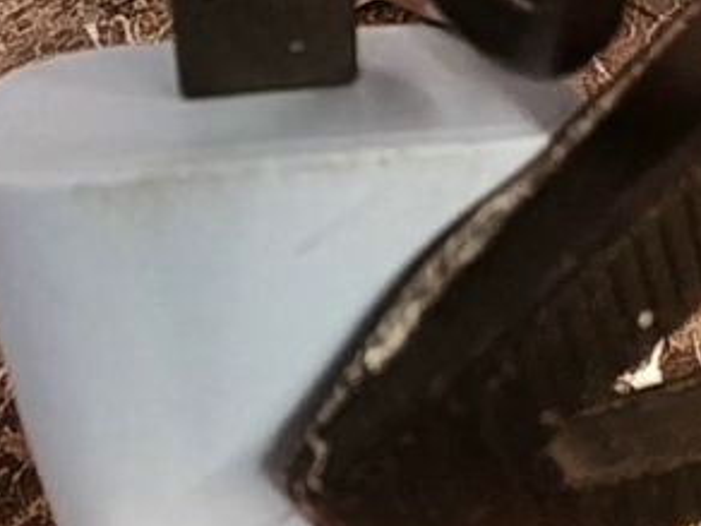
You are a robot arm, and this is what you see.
[request] I need the actual distance from the surface at column 270, row 135 to the surface at column 10, row 498, not the on-screen one. Reply in plain English.
[reply] ~26.2cm
[request] Distance of the surface at column 303, row 34 from the lens? Reply in plain English.
[reply] It's about 5.2cm away.
[request] Find out if the surface at column 270, row 135 is farther than 6cm from the camera
Reply YES or NO.
[reply] NO
[request] Camera distance of the surface at column 10, row 498? Reply in plain English.
[reply] Close to 26.5cm.
[request] how far is it the surface at column 303, row 34 to the surface at column 18, row 450
Reply in plain English.
[reply] They're about 26.4cm apart.
[request] i need the depth for the surface at column 366, row 313
Reply in plain English.
[reply] 5.1cm.
